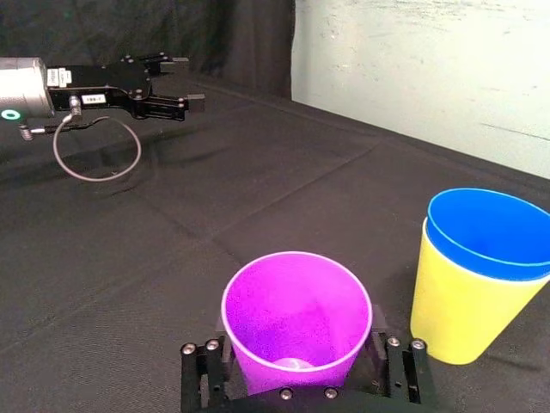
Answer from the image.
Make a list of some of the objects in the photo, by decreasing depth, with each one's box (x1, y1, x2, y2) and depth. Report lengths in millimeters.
1. blue cup: [426, 188, 550, 281], 200 mm
2. yellow cup: [411, 220, 550, 365], 174 mm

